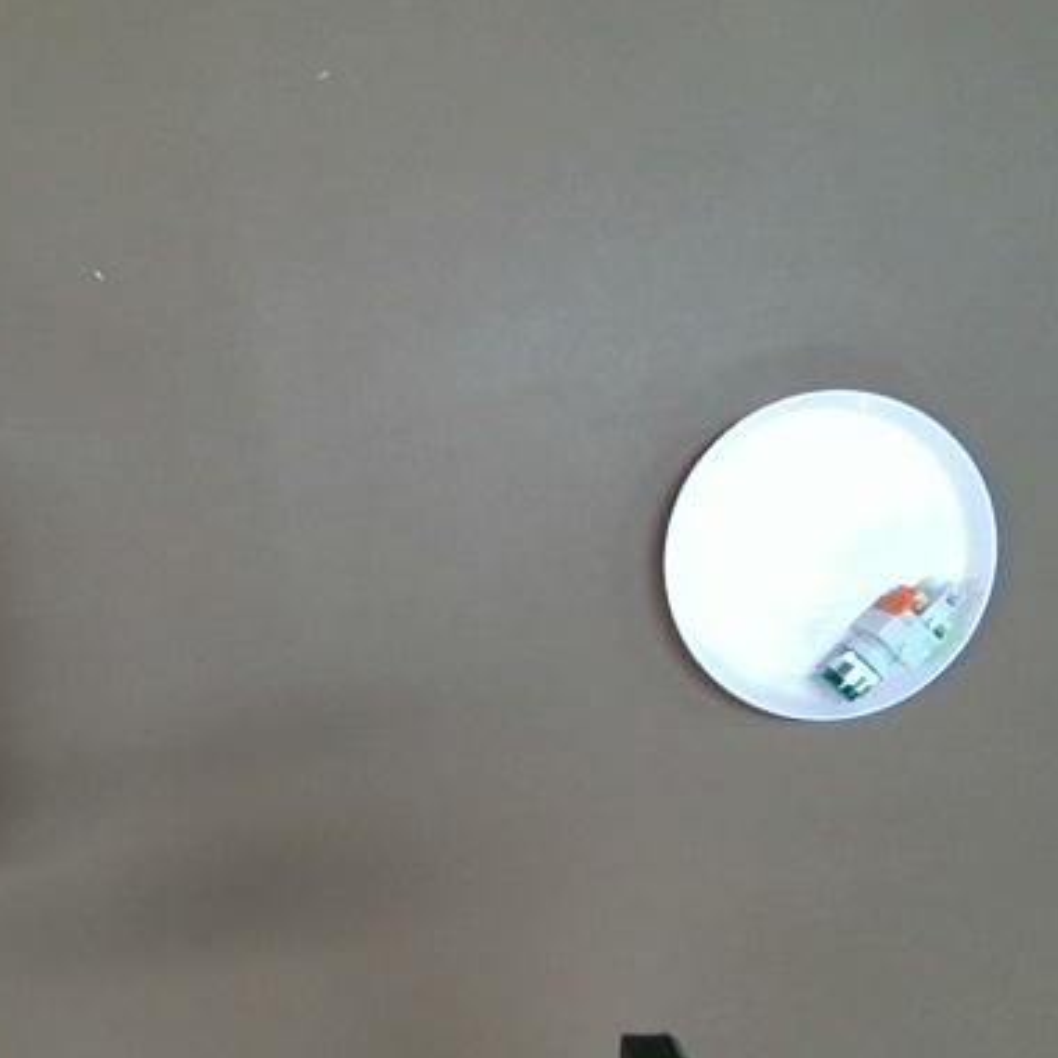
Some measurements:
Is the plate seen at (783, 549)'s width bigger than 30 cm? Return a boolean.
False
